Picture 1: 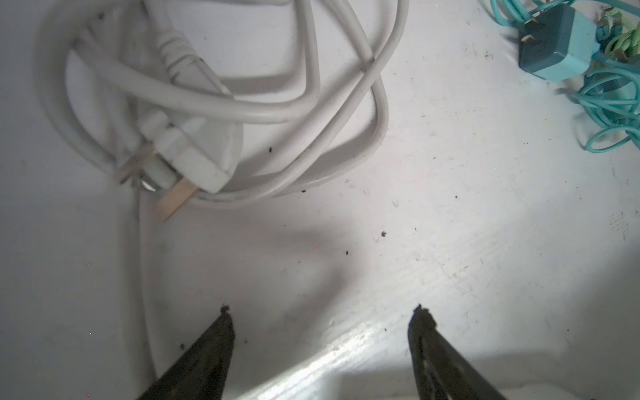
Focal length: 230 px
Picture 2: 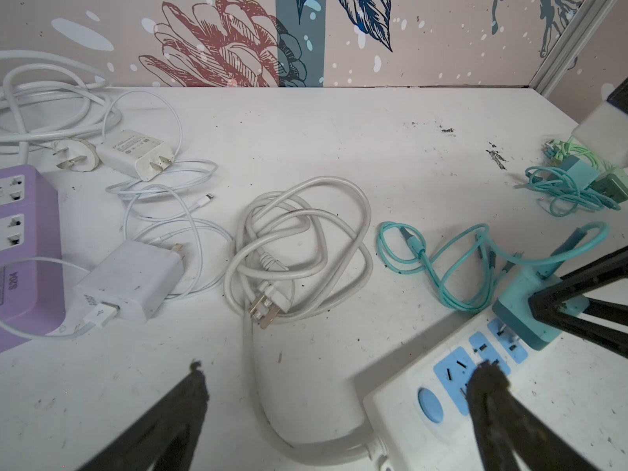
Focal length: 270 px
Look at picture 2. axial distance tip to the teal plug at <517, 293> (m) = 0.092
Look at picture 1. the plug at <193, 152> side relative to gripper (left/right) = left
